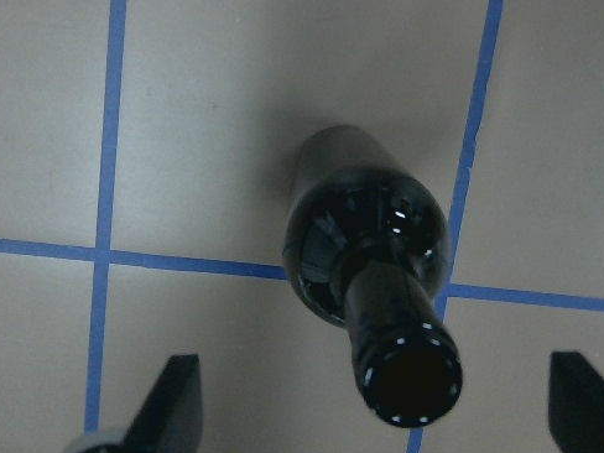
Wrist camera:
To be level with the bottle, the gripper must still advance 2.1in.
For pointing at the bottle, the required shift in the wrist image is up.
